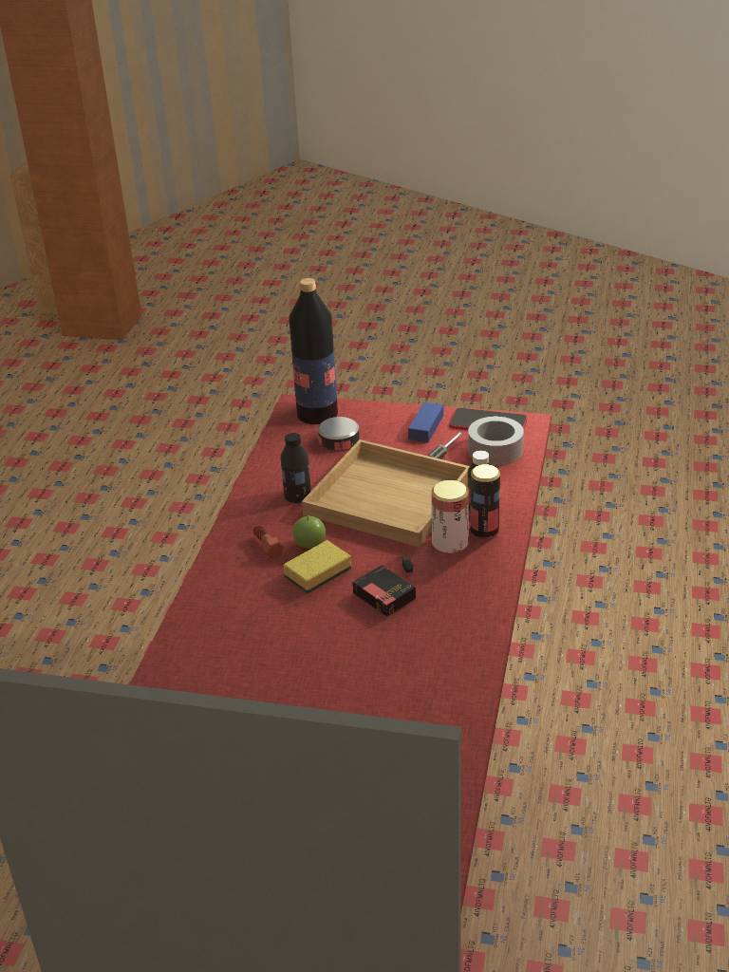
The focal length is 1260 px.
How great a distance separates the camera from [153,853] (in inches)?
63.70

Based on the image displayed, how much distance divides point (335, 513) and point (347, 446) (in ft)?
0.834

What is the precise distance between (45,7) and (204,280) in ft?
4.347

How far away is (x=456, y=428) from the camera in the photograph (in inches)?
103.86

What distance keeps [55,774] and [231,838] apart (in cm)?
23.2

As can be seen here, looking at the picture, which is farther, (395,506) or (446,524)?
(395,506)

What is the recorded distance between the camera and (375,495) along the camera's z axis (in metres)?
2.447

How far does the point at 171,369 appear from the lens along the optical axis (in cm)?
449.4

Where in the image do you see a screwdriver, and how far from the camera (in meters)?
[442, 449], 2.540 meters

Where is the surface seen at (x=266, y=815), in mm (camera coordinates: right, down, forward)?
(-119, 398, 1526)

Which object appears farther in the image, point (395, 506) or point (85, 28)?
point (85, 28)

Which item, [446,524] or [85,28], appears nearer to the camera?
[446,524]

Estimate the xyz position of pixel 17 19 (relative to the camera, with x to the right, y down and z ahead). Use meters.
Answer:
(-1.118, -1.503, 4.070)

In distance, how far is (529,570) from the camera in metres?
3.476

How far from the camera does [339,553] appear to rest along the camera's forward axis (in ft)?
7.407

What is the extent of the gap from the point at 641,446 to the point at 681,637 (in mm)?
895

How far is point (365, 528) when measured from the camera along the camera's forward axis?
2.351 metres

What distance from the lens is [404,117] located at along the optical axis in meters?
5.616
